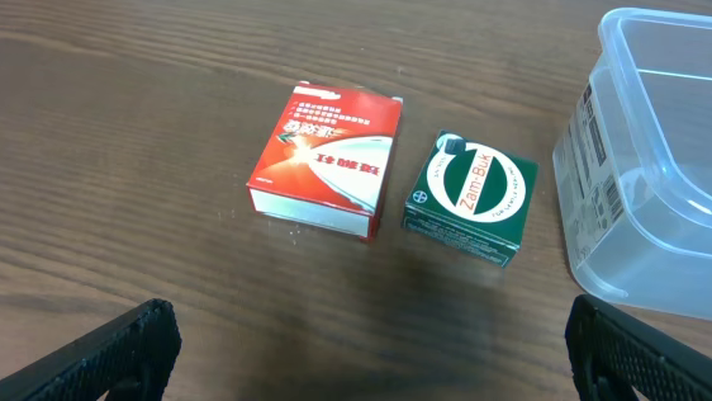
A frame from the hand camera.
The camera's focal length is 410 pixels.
Is the strip of image to the left of the dark green ointment box located at (470, 193) wider than the strip to its right?
A) no
B) yes

B)

If the photo were rotated 180 degrees, which side would the dark green ointment box located at (470, 193) end up on, left or right?
A) right
B) left

B)

Suppose a camera move to centre the container located at (659, 151) is too small. Which side of centre will the container located at (659, 151) still be on, right or left?
A) right
B) left

A)

